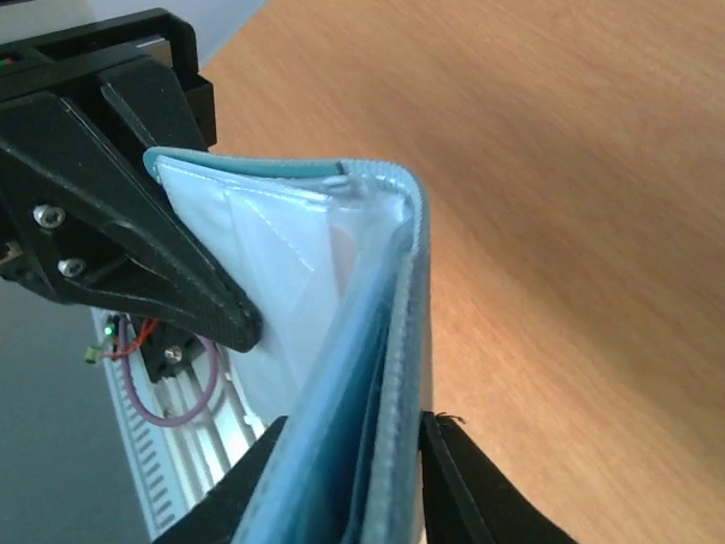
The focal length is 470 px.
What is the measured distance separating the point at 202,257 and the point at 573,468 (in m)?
0.244

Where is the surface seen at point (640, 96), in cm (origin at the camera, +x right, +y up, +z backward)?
(18.8, 11.8, -31.6)

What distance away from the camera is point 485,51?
0.386 m

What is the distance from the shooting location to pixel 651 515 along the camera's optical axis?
240mm

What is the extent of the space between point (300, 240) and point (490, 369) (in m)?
0.236

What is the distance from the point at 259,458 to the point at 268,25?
0.565m

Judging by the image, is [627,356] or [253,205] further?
[627,356]

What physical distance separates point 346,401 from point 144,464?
0.393m

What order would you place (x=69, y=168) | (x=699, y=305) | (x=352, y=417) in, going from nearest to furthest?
1. (x=352, y=417)
2. (x=69, y=168)
3. (x=699, y=305)

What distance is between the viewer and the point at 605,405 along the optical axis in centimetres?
26.6

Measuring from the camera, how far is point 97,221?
4.44 inches

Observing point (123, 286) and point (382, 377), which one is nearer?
point (382, 377)

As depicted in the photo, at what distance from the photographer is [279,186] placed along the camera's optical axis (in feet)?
0.305

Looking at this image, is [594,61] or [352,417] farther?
[594,61]

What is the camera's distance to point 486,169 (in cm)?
34.9

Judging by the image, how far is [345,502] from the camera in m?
0.074

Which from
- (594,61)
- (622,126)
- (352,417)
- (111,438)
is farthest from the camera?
(111,438)

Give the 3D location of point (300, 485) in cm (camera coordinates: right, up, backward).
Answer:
(-0.8, -2.9, -6.3)

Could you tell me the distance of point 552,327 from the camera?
0.958 ft

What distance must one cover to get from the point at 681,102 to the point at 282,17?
16.16 inches

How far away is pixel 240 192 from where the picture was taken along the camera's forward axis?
0.321 feet

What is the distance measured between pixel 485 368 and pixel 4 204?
0.859 feet

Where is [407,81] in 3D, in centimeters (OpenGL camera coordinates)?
(3.9, 16.7, -41.2)
